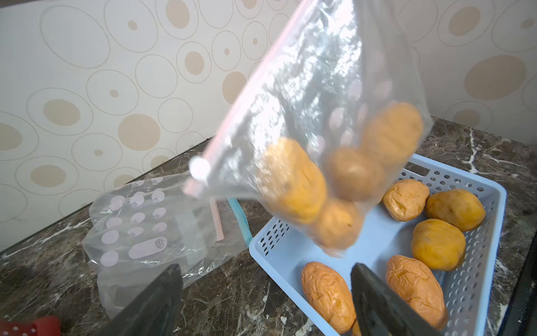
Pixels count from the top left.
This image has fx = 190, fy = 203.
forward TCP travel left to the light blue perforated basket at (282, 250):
19.0 cm.
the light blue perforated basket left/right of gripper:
Right.
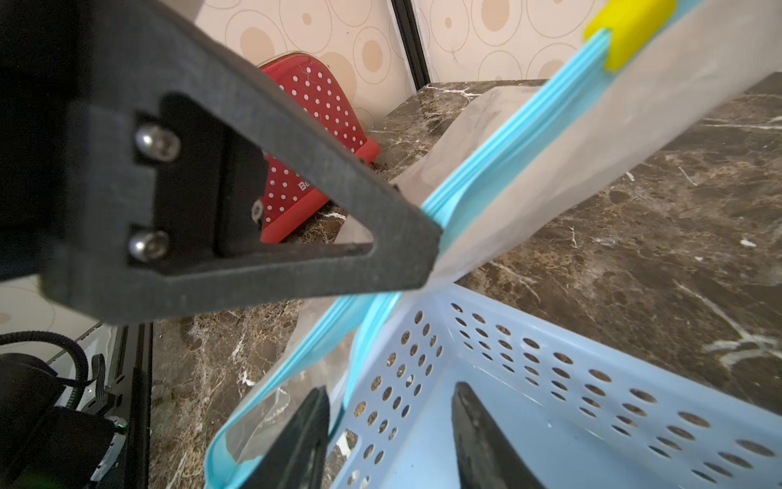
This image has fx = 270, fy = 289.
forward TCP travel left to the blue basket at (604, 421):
2.9 cm.
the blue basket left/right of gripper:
Right.
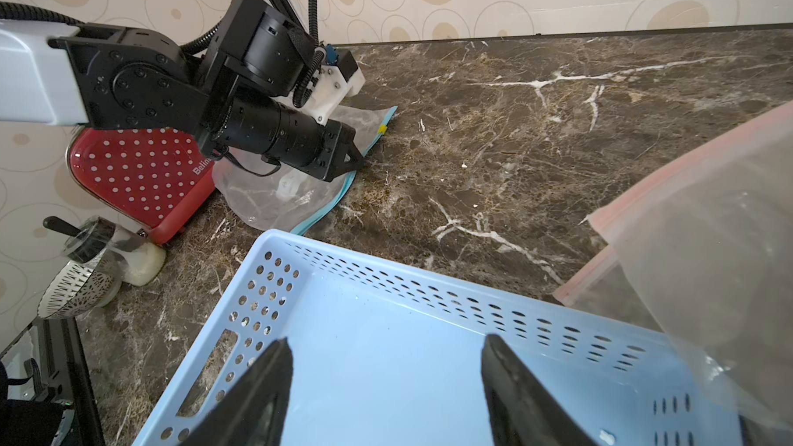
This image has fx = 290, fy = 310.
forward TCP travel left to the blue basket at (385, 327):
13.5 cm.
